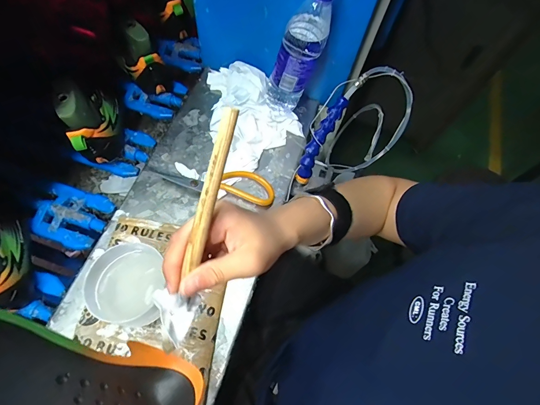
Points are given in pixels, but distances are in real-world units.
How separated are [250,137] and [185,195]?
0.498ft

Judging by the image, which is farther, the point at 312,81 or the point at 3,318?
the point at 312,81

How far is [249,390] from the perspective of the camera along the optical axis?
1.521 ft

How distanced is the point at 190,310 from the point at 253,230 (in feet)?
0.255

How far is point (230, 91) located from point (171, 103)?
0.133 m

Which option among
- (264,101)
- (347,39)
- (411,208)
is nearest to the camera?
(411,208)

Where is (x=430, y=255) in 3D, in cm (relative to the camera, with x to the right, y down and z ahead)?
(14.5, 4.8, 28.7)

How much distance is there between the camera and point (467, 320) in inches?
8.11

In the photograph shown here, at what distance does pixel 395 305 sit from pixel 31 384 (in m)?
0.259

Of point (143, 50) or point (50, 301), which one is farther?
point (143, 50)

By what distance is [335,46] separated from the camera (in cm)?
52.3

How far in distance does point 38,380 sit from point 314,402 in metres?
0.202

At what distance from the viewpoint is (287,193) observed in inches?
21.16

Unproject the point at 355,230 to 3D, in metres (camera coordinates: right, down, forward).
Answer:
(0.095, 0.031, 0.353)

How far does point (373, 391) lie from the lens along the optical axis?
219 millimetres

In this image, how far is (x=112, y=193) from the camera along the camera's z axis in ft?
2.076

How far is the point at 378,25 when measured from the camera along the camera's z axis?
1.618ft

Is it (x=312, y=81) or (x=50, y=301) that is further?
(x=312, y=81)

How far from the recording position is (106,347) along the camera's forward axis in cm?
40.1

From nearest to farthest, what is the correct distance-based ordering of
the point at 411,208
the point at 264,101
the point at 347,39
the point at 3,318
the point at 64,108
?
the point at 3,318, the point at 411,208, the point at 64,108, the point at 347,39, the point at 264,101

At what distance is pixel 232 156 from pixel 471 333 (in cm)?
42.2

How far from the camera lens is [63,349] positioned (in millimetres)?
219

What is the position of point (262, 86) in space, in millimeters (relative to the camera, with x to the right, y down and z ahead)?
(-14, -216, 590)
